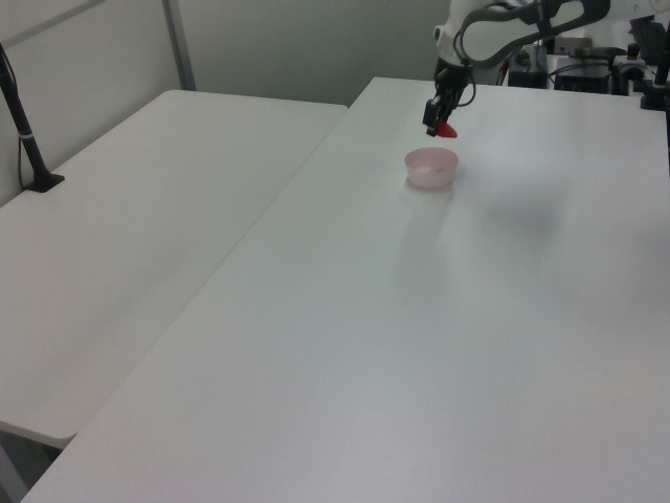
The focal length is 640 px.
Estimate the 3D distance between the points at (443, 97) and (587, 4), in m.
0.37
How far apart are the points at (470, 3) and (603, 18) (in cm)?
25.8
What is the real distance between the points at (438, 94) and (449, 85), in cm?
3.3
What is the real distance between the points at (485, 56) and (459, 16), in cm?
13.7
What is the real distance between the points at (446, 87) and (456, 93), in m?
0.05
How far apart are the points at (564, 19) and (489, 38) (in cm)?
12.5
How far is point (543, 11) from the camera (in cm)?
103.0
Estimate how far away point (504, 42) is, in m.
1.08
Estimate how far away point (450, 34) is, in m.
1.23
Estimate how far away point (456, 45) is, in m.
1.23
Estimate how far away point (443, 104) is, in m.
1.33
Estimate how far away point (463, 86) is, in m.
1.30
